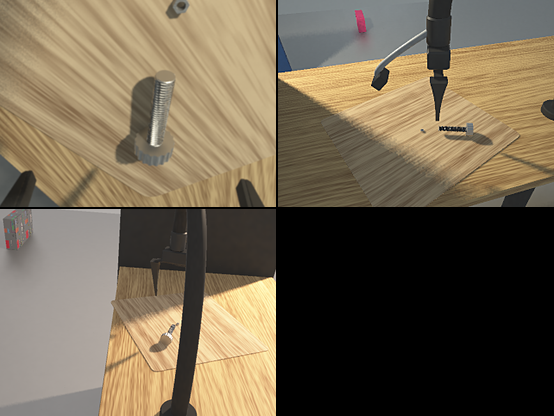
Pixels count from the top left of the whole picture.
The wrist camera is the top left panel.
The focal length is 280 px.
In this image, which is closer: the point at x=243, y=66 or the nut at x=182, y=8? Answer: the nut at x=182, y=8
Does the point at x=29, y=25 sit beyond the 0.1 meters mark from the camera? Answer: yes
What's the camera depth reading for the bolt at x=155, y=140 (metres)? Answer: 0.257 meters
